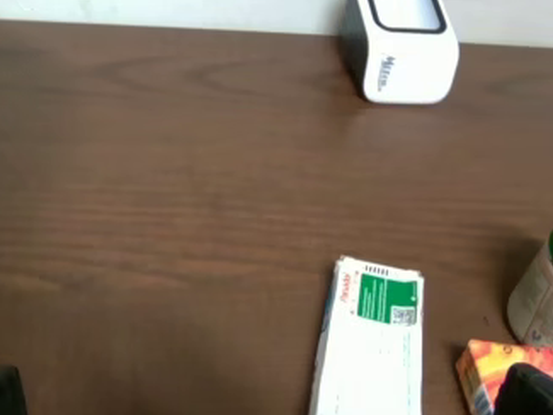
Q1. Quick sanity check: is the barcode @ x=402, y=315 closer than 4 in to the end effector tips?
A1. Nope

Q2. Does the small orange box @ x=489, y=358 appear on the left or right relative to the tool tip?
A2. The small orange box lies to the gripper's right.

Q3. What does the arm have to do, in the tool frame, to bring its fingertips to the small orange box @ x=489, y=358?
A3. Shift 4.7 in right, 5.1 in down and 5.9 in forward.

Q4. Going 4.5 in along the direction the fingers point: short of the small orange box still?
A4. Yep

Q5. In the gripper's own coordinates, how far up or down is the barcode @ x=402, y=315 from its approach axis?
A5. The gripper's vertical error to the barcode @ x=402, y=315, expressed in its own frame, is 4.9 in down.

